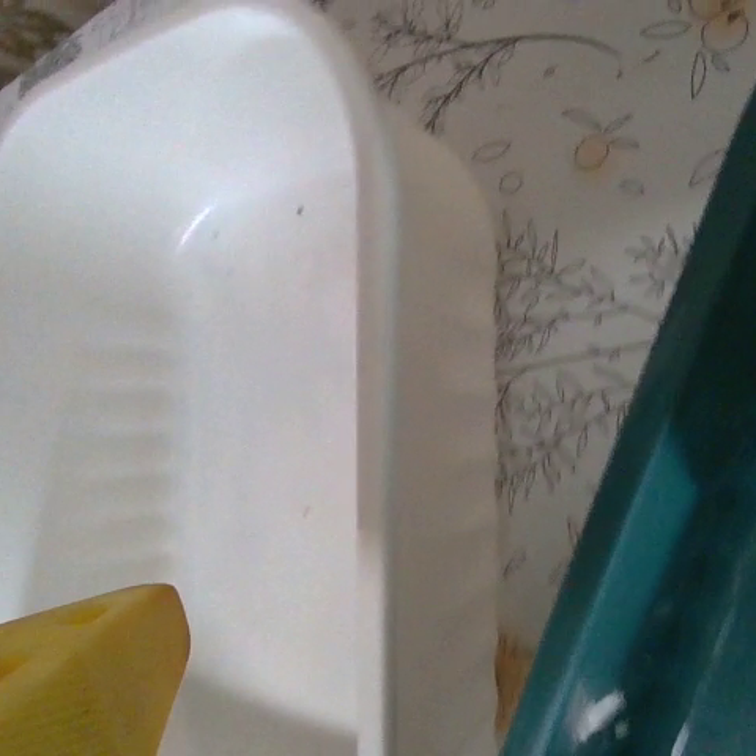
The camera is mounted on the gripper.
[request] left or right: which way should the white tray at pixel (x=164, y=396) move to be centred horizontally in the shot?
[reply] right
[request] Would the fingertips move past the white tray at pixel (x=164, y=396) with the gripper advancing 90mm?
[reply] no
